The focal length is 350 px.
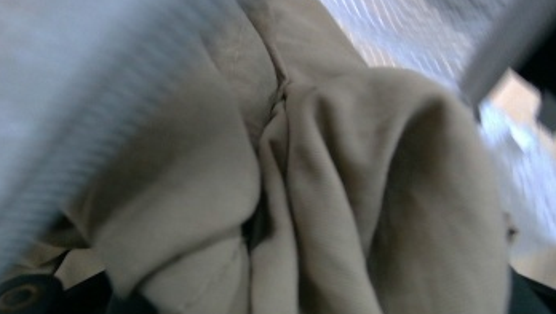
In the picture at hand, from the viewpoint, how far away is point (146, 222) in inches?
2.45

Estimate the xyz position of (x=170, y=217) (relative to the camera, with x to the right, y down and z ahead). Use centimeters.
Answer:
(-2.0, 1.1, 6.2)

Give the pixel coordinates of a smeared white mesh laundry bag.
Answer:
(63, 75)

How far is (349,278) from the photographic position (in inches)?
2.53

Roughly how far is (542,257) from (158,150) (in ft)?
0.913

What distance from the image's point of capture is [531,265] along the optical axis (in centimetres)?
23.9

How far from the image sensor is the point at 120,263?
0.200 ft

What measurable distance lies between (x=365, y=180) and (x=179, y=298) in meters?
0.042

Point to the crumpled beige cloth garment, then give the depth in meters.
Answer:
[365,195], 0.073 meters

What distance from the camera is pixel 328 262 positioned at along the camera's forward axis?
0.214 ft

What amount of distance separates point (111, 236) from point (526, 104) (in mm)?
367

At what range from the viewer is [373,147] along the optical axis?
0.073m

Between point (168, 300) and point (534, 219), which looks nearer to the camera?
point (168, 300)

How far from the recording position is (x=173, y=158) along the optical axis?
0.067 metres

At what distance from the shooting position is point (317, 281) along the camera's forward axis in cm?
6.5

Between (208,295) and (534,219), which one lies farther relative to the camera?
(534,219)

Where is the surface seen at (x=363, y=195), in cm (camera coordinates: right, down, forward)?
(1.7, 0.8, 7.3)
